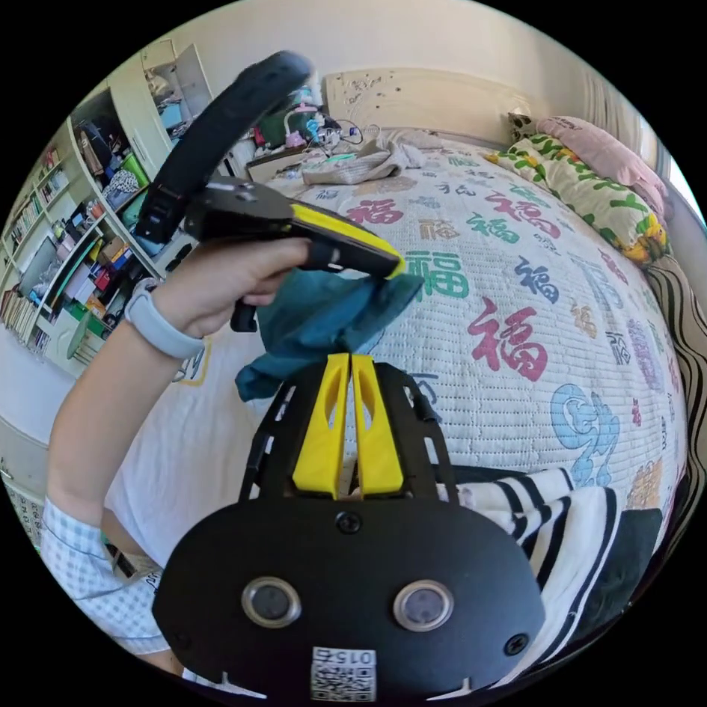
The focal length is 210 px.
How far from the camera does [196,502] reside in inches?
6.36

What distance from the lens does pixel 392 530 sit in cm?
4.1

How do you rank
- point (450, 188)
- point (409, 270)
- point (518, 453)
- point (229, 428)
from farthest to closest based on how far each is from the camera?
point (450, 188)
point (409, 270)
point (229, 428)
point (518, 453)

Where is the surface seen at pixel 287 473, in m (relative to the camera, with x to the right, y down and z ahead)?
(-0.021, 0.038, 0.059)

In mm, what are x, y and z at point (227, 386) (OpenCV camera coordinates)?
(-152, 39, 226)

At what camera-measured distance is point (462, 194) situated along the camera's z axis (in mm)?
376

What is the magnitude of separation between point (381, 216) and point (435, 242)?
13.2 centimetres

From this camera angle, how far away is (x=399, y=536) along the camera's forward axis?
0.130ft

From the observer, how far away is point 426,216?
330mm

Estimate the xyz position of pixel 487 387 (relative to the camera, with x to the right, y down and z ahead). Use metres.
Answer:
(0.134, 0.033, 0.183)

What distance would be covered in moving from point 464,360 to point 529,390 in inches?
3.16

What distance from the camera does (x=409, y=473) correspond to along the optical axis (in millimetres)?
59

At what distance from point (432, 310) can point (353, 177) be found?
47.6 centimetres

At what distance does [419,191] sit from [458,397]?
476 mm

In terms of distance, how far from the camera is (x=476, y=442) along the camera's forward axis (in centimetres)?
16.2

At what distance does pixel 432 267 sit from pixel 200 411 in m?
0.355

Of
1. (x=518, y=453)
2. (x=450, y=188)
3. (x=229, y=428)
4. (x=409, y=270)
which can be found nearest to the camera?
(x=518, y=453)

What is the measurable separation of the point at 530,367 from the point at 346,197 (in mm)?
493

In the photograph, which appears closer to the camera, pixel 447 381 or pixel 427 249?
pixel 447 381

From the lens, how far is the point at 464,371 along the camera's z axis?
195 mm

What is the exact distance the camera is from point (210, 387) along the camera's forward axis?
0.748ft

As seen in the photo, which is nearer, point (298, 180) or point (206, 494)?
point (206, 494)

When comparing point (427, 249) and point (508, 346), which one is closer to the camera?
point (508, 346)
